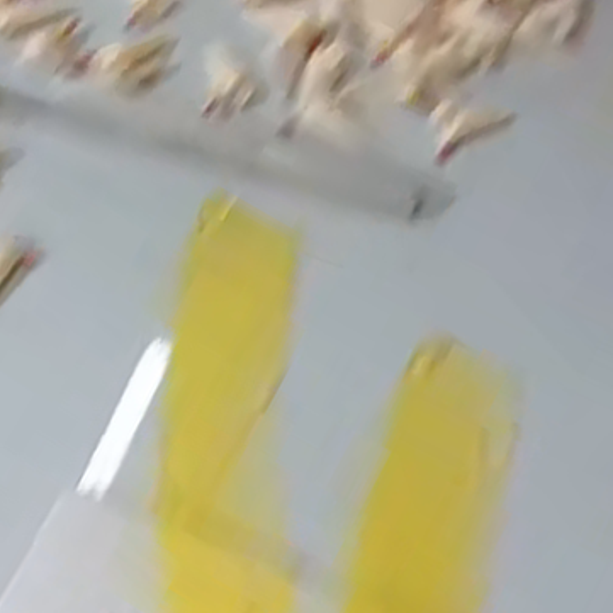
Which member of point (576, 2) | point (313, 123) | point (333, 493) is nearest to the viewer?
point (333, 493)

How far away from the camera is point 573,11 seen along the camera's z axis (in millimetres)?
266

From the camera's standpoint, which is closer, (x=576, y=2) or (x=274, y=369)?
(x=274, y=369)

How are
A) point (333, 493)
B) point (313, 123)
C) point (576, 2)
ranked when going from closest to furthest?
point (333, 493)
point (313, 123)
point (576, 2)

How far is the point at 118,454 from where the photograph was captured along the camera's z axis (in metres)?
0.196

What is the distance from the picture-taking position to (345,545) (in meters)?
0.196

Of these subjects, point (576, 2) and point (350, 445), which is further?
point (576, 2)

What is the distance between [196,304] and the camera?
0.703ft

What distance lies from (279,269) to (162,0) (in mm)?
70

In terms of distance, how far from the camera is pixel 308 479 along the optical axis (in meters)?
0.202

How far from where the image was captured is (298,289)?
0.722ft

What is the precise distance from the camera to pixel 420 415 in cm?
21.2

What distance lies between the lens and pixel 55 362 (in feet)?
0.680

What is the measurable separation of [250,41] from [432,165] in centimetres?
4.5

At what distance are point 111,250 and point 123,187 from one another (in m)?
0.013

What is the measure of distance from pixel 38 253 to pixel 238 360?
42 millimetres

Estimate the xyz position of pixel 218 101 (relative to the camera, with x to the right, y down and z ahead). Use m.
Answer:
(-0.017, -0.040, 0.240)

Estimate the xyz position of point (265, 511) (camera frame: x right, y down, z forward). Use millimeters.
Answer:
(-7, 33, 196)

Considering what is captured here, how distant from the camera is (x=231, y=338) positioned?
21.2 cm

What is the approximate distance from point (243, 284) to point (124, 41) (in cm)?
6.2

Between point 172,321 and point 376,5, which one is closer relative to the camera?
point 172,321

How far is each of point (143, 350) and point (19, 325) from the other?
2.3 centimetres

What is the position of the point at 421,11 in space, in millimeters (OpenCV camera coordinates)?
(23, -60, 256)
